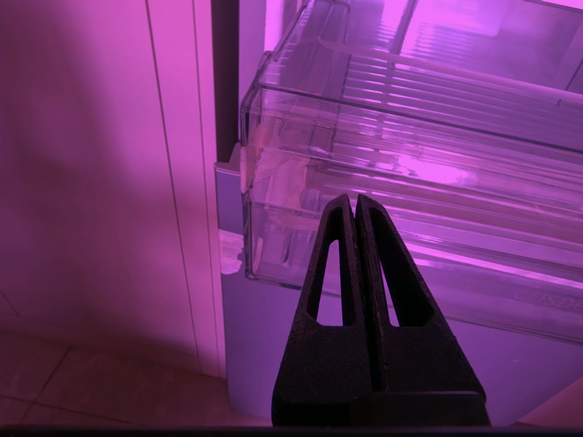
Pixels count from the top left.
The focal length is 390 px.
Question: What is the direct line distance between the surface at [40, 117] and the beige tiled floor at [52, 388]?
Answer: about 786 mm

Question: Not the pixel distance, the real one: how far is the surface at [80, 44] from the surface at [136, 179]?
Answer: about 206 mm

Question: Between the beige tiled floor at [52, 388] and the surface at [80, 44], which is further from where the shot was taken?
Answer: the beige tiled floor at [52, 388]

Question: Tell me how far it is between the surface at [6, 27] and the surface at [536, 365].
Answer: about 963 mm

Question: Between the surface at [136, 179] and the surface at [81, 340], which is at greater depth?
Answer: the surface at [81, 340]

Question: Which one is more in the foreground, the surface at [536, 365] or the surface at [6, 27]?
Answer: the surface at [6, 27]

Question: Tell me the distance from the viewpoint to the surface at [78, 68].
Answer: about 512 mm

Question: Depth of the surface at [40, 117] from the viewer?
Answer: about 577 mm

